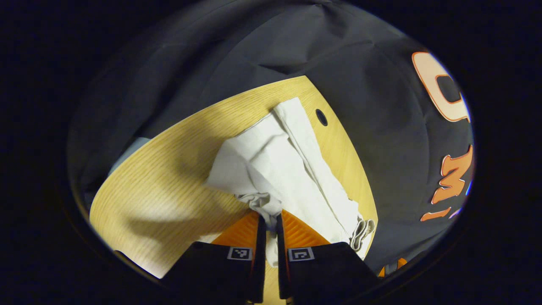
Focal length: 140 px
The white trousers located at x=279, y=164 lies at roughly 18.8 centimetres from the camera.
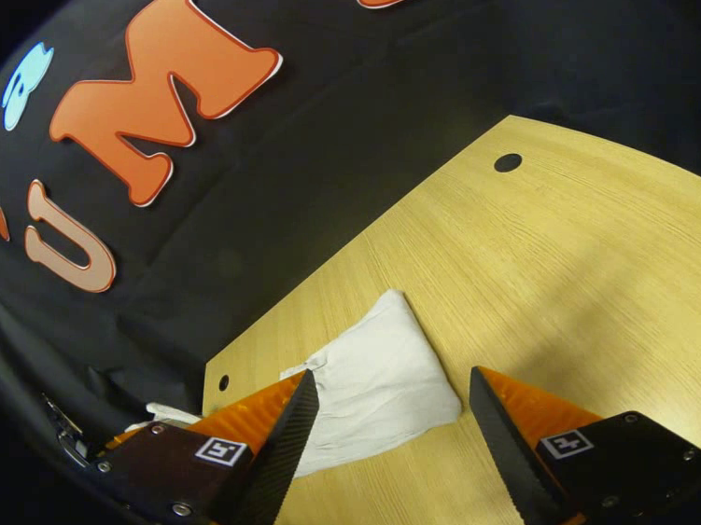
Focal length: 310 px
The worktop located at x=579, y=278 lies at roughly 25.6 centimetres from the camera.
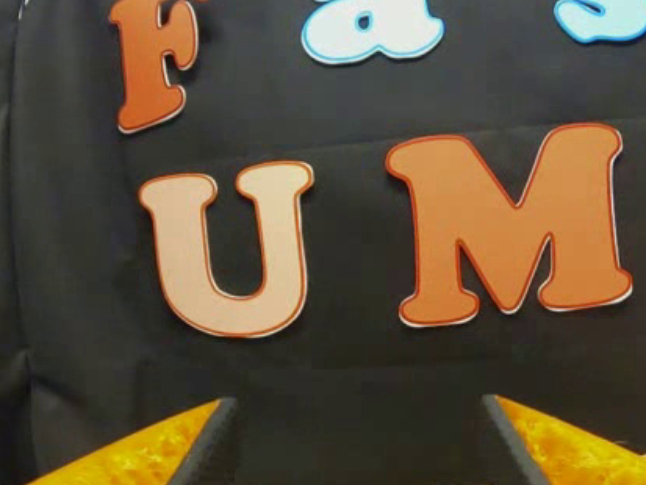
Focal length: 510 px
The spot at pixel x=89, y=149 lies at roughly 88.0 centimetres from the camera.
